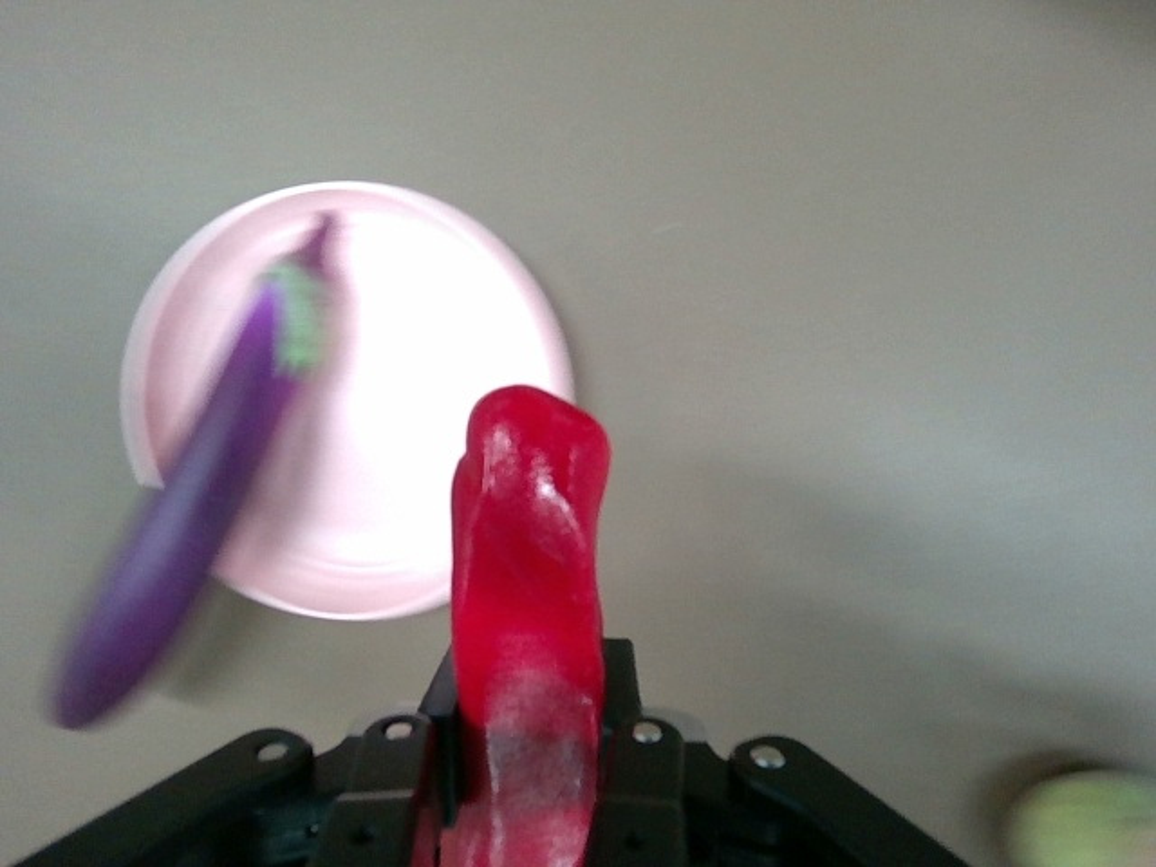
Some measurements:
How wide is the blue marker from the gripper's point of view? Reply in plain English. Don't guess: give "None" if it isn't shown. None
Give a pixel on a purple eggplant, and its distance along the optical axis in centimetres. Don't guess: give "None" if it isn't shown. <199, 488>, 28.6cm
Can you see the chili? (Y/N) Y.
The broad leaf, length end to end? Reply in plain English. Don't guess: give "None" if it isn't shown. None
